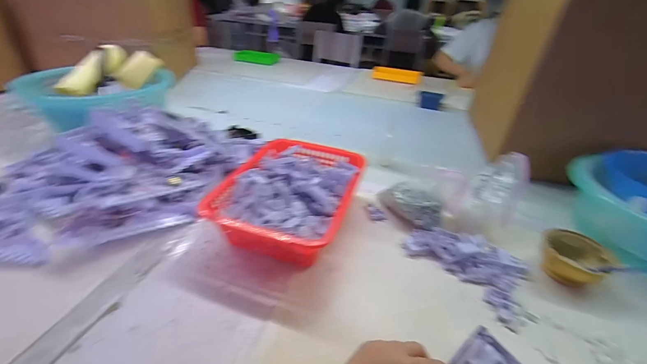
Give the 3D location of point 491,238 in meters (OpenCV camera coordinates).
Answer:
(0.314, 0.105, 0.542)

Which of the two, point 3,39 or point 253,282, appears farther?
point 3,39

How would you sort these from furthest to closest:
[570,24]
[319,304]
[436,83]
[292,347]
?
[436,83] > [570,24] > [319,304] > [292,347]

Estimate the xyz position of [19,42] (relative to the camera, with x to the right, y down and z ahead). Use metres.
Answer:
(-1.054, -0.483, 1.005)

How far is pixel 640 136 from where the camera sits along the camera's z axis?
74.4 centimetres

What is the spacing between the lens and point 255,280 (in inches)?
17.91

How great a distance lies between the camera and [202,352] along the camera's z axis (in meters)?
0.367

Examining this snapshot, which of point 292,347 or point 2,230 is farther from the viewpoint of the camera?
point 2,230

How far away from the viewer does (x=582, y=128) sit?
3.230 ft

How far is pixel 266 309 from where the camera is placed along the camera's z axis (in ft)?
1.368

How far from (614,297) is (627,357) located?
9.0cm

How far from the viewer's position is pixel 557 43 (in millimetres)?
963

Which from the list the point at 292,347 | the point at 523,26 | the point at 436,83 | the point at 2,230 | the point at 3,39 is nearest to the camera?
the point at 292,347

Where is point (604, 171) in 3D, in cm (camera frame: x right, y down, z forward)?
(54.4, -1.9, 56.1)

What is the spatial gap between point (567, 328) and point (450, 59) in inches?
71.33

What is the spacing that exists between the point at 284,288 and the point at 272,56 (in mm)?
1520

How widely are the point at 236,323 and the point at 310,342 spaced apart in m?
0.105

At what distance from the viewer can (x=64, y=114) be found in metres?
0.745

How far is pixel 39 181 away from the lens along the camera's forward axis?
588mm

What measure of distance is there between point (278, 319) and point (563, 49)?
1189mm

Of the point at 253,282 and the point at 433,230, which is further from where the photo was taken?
the point at 433,230

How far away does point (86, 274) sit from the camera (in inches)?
17.50

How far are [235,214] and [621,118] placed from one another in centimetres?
104.2
